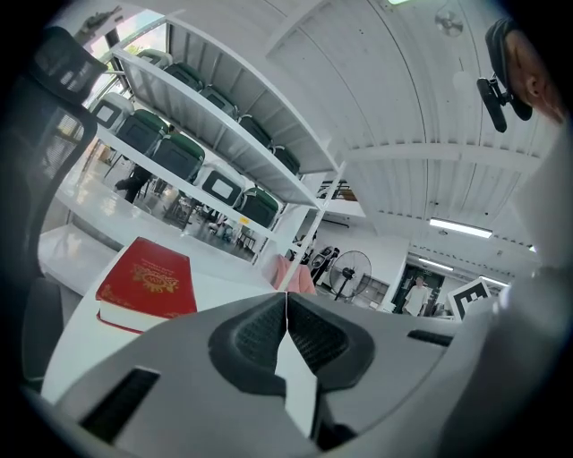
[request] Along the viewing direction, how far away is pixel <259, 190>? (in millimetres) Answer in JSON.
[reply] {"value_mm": 1002}
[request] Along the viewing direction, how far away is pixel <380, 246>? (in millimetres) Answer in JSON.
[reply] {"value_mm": 3966}
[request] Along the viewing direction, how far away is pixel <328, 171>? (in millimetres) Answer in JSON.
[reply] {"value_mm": 1382}
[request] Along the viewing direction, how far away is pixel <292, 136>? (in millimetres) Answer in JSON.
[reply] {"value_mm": 1130}
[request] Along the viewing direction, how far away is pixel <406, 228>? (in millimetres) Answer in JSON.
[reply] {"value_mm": 3186}
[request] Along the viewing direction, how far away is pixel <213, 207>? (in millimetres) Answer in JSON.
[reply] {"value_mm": 686}
